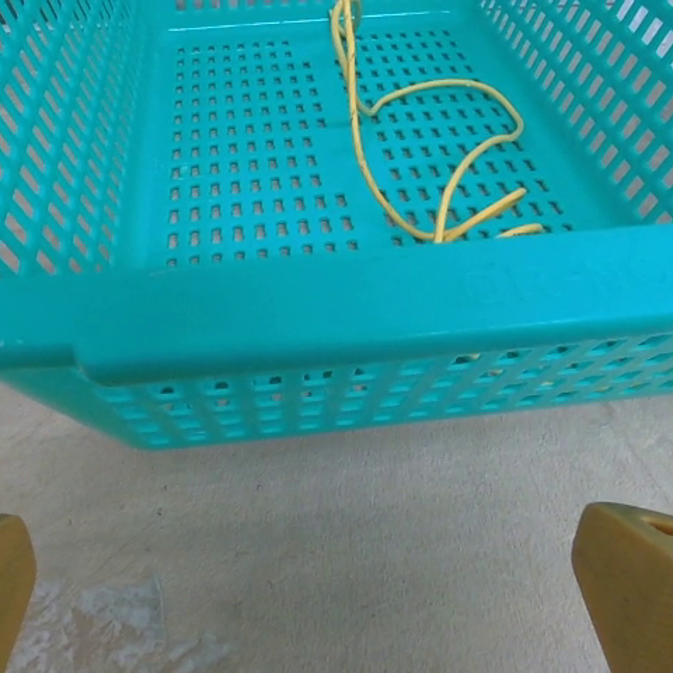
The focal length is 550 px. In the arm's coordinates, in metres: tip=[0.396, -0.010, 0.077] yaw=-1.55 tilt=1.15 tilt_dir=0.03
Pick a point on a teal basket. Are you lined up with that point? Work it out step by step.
Teal basket: at (117, 213)
Spot straight below the gripper: (301, 617)
Gap right in the picture ~ -0.072 m
Gap up in the picture ~ 0.139 m
Picture right, in the arm's axes = (cos(yaw), sin(yaw)) = (cos(-1.55), sin(-1.55)) = (0.021, -1.000)
Picture up, in the arm's axes = (-sin(yaw), cos(yaw)) = (1.000, 0.021)
Move = gap right * picture right + gap up * picture up = -0.072 * (0.021, -1.000) + 0.139 * (1.000, 0.021) = (0.137, 0.075) m
Target = tip + move = (0.396, -0.010) + (0.137, 0.075) = (0.533, 0.065) m
Length of the move = sqrt(0.137**2 + 0.075**2) = 0.156 m
Lined up (within 0.02 m)? 0.156 >= 0.02, so no
